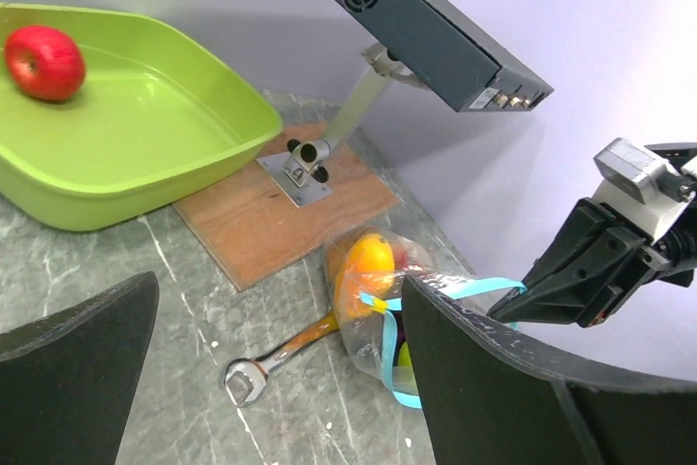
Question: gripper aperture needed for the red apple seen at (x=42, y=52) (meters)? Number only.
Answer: 0.076

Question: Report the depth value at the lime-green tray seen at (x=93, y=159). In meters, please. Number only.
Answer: 0.466

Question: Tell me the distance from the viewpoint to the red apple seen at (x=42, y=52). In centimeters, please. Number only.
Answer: 44.0

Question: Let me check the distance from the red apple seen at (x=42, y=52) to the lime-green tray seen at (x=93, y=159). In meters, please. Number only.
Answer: 0.120

